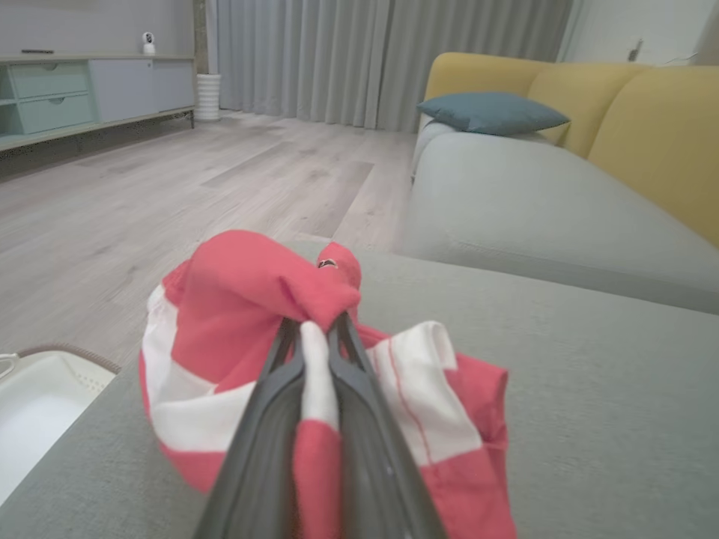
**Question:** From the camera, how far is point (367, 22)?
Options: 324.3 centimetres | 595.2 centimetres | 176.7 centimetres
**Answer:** 324.3 centimetres

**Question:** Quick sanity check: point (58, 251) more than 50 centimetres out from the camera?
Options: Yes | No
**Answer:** Yes

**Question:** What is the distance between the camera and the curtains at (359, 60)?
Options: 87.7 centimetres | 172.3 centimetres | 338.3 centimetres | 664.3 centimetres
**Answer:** 338.3 centimetres

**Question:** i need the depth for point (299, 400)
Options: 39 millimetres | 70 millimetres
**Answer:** 70 millimetres

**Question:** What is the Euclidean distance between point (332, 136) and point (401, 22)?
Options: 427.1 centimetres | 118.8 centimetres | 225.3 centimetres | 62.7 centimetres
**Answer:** 118.8 centimetres

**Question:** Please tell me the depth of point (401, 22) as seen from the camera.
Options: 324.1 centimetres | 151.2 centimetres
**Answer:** 324.1 centimetres

